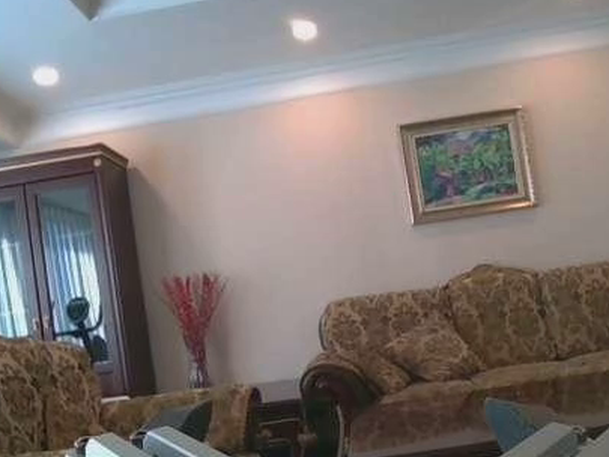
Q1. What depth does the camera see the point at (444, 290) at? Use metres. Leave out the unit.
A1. 3.50

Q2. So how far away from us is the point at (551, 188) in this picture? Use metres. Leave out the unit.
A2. 3.74

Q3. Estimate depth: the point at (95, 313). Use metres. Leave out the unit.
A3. 3.52

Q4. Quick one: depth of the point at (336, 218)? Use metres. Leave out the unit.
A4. 3.83

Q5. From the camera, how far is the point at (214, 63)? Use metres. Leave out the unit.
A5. 3.81

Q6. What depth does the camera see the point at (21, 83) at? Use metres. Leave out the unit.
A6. 3.67

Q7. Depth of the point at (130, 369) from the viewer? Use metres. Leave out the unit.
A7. 3.46

